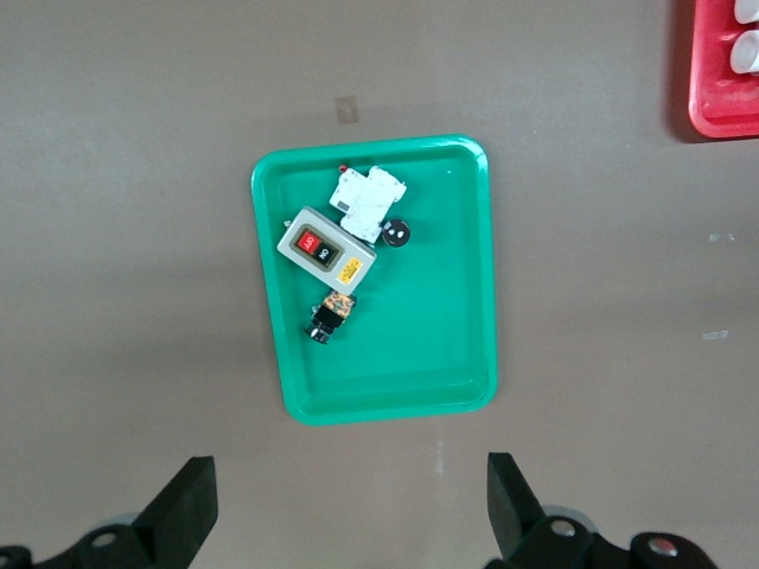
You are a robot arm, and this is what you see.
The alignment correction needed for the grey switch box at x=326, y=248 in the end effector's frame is five centimetres to the left and eight centimetres up.
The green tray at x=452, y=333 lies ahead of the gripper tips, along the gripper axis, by forty-one centimetres.
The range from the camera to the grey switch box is fifty centimetres.
